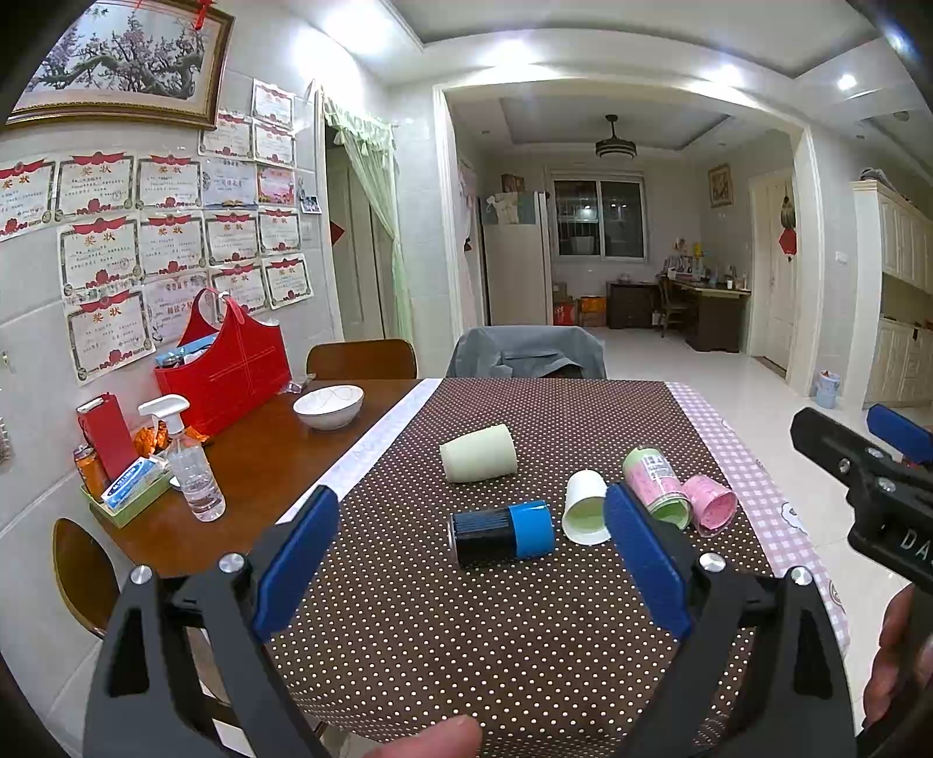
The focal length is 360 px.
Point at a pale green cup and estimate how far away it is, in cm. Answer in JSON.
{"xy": [479, 452], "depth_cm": 52.7}
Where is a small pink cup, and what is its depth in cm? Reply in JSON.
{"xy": [709, 505], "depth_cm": 35.0}
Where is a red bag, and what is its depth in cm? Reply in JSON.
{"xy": [225, 368], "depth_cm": 80.2}
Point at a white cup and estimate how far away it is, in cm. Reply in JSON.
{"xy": [585, 508], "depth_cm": 39.5}
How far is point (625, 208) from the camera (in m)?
4.44
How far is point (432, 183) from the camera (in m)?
2.31
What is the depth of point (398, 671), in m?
0.25
